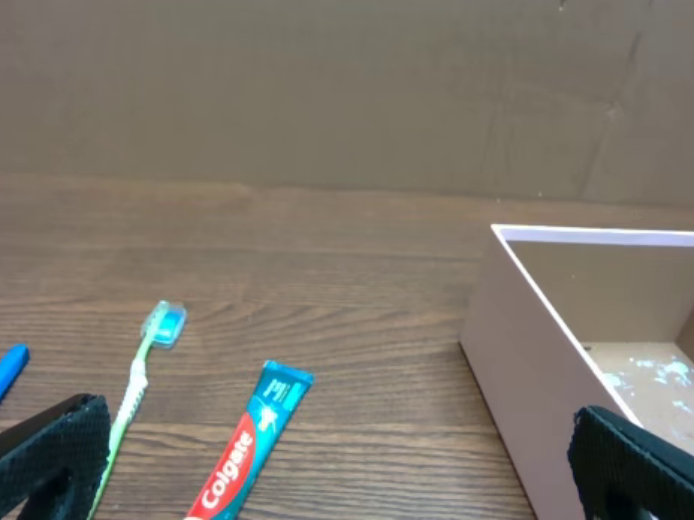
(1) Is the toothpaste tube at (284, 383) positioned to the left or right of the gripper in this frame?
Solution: left
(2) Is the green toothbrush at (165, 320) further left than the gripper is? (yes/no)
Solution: yes
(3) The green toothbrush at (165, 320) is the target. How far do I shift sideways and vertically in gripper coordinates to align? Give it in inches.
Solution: 5.0 in left; 5.1 in down
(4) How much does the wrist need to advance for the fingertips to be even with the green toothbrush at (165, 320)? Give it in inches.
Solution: 9.0 in
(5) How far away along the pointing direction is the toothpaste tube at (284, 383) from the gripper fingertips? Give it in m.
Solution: 0.175 m
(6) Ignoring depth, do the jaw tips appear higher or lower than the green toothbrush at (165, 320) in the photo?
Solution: lower
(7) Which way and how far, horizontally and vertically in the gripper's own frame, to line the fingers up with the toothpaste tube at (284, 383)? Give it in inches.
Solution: 1.3 in left; 5.6 in down
